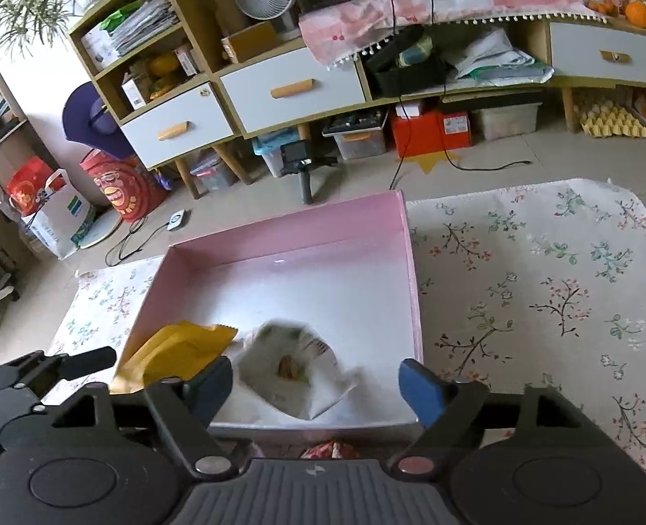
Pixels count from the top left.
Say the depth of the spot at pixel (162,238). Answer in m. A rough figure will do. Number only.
1.11
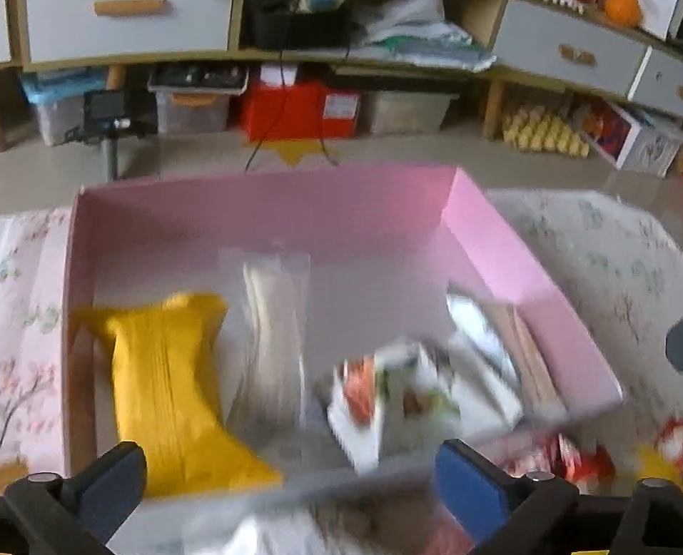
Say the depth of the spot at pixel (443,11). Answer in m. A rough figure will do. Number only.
1.02
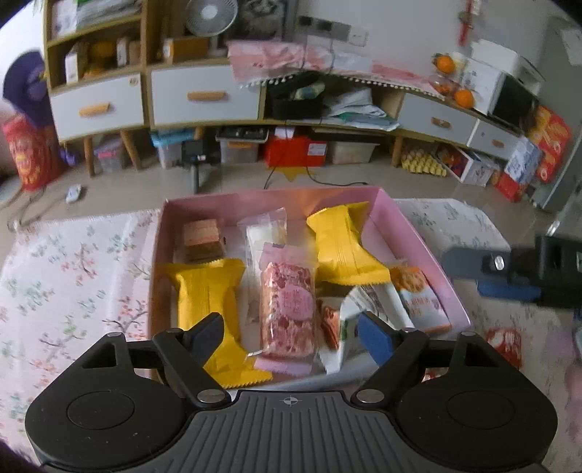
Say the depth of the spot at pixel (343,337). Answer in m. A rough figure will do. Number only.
0.18
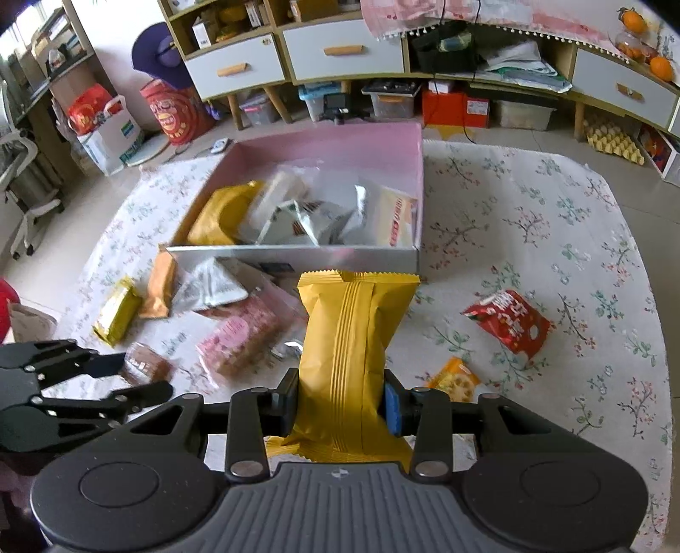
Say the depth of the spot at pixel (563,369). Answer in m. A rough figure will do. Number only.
0.21
